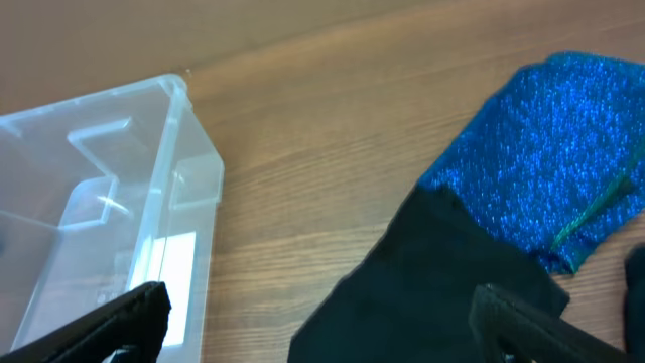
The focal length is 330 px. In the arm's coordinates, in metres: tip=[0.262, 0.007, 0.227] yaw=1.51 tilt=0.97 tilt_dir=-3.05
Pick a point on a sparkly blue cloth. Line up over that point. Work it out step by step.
Sparkly blue cloth: pixel (540, 165)
Going straight down, the gripper lands at: (371, 345)
Offset right in the picture ≈ 0.169 m
Offset up in the picture ≈ 0.150 m
Picture right, in the arm's axes = (cos(yaw), sin(yaw)) = (cos(1.51), sin(1.51)) = (0.061, 0.998)
Picture up, in the arm's axes = (-sin(yaw), cos(yaw)) = (-0.998, 0.061)
Move = offset right × picture right + offset up × picture up = 0.169 × (0.061, 0.998) + 0.150 × (-0.998, 0.061) = (-0.139, 0.178) m
Target = tip + move = (0.262, 0.007) + (-0.139, 0.178) = (0.123, 0.185) m
Length of the move = √((-0.139)² + 0.178²) = 0.226 m
Lined up before moving (within 0.02 m)? 0.226 ≥ 0.02, so no
